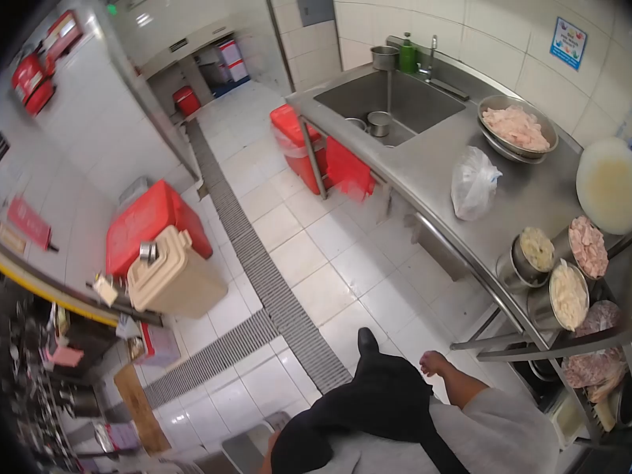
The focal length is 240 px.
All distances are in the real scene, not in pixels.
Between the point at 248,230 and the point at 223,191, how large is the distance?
51.5 centimetres

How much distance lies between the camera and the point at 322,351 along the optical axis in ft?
4.080

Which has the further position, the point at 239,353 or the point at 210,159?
the point at 210,159

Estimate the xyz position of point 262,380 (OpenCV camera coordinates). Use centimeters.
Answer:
(-32.7, 83.3, 121.7)

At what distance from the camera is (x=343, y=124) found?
84.4cm

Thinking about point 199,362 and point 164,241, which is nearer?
point 164,241

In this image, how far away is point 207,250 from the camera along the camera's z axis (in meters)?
1.516

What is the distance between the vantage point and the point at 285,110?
55.21 inches

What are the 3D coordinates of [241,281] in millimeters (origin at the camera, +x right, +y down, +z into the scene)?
(-495, 290, 1528)

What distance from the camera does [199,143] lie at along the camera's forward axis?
7.545 ft

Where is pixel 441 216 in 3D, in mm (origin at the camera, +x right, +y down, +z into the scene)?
(342, -59, 603)

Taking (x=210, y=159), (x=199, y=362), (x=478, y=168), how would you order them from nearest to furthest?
(x=478, y=168) < (x=199, y=362) < (x=210, y=159)

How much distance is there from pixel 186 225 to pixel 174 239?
323 mm

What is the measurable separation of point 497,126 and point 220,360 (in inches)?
71.43

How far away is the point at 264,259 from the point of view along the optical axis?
158.1 cm

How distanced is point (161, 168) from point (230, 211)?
0.697 m

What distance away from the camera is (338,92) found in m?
1.505

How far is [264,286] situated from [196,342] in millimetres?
636

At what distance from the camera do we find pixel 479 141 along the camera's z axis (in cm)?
66.8

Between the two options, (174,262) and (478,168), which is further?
(174,262)

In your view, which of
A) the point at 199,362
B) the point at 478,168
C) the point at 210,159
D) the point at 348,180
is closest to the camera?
the point at 478,168

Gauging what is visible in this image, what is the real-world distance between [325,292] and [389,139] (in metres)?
0.948

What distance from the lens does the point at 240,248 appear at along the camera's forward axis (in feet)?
5.351
